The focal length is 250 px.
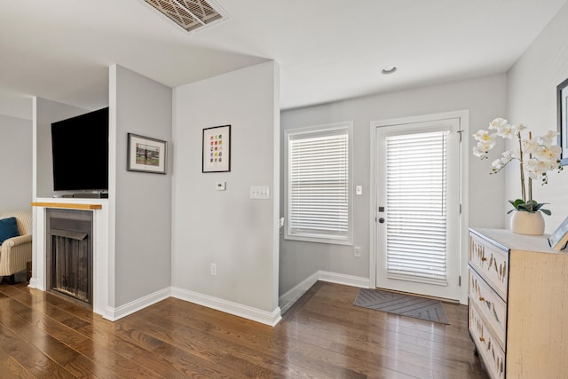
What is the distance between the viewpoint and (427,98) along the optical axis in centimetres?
281

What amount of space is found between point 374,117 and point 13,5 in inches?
127

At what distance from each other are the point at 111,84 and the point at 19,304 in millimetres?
2484

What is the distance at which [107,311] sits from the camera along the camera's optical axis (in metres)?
2.35

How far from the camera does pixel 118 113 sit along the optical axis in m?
2.37

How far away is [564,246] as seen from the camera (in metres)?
1.12

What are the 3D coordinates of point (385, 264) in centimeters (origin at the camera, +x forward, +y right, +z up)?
(303, 123, -92)

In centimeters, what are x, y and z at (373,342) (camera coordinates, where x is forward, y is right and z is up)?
(200, 71, -122)

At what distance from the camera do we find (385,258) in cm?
303

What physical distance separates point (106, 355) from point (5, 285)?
8.77ft

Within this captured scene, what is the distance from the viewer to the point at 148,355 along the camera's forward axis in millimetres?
1820

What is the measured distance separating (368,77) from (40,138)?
4028 millimetres

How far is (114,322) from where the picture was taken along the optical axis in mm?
2275

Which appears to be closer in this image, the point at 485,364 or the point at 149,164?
the point at 485,364

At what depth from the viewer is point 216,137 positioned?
8.53ft

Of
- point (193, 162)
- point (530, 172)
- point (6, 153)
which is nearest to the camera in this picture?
point (530, 172)

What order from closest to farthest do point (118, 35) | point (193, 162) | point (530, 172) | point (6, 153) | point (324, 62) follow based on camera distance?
point (530, 172) → point (118, 35) → point (324, 62) → point (193, 162) → point (6, 153)

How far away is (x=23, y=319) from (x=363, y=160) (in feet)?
12.6

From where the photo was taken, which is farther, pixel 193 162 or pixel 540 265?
pixel 193 162

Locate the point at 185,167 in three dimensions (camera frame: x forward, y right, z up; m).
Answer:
(2.83, -1.12, 0.25)

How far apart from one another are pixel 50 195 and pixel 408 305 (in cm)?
454

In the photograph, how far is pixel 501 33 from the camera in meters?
1.87

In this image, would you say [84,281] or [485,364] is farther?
[84,281]
